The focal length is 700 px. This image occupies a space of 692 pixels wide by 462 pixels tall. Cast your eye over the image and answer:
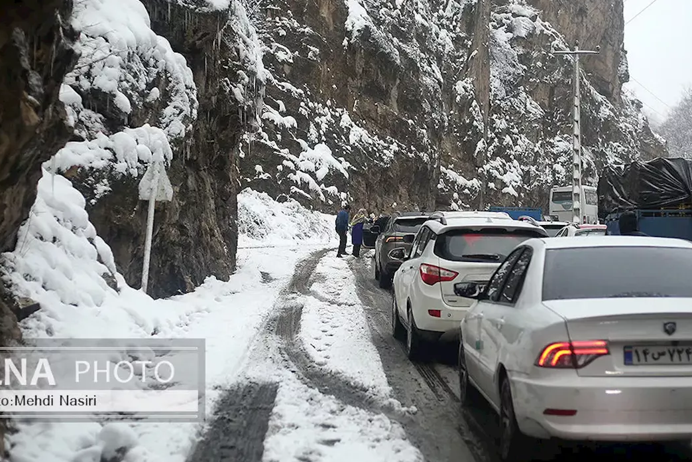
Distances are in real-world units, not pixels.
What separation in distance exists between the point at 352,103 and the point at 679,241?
43131mm

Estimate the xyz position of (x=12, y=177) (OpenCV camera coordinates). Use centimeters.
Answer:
(-264, -42, 557)

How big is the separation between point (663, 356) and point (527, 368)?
0.78 m

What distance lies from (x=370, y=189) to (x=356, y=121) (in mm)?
4743

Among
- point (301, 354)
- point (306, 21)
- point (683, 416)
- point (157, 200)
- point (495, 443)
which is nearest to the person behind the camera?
point (683, 416)

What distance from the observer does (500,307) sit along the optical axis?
17.8ft

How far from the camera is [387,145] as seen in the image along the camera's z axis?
49223 millimetres

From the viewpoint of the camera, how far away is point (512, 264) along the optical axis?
601cm

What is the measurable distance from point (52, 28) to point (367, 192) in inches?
1639

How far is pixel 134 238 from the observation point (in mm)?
11200

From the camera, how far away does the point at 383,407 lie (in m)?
6.27

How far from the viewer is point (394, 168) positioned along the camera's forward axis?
49459mm

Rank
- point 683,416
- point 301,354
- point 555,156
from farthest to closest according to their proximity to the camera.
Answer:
point 555,156
point 301,354
point 683,416

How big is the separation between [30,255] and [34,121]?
3329 mm

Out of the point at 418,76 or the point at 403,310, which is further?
the point at 418,76

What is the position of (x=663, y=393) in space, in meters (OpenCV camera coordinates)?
(1.83, 0.93, 4.01)

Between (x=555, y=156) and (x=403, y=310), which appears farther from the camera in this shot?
(x=555, y=156)

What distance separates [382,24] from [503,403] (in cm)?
4776

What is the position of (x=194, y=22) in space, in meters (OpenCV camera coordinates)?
(-2.98, -4.11, 13.85)

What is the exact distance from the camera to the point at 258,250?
25.8 metres

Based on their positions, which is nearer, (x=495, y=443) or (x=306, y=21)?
(x=495, y=443)

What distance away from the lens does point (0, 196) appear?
213 inches

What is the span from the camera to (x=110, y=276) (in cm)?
928
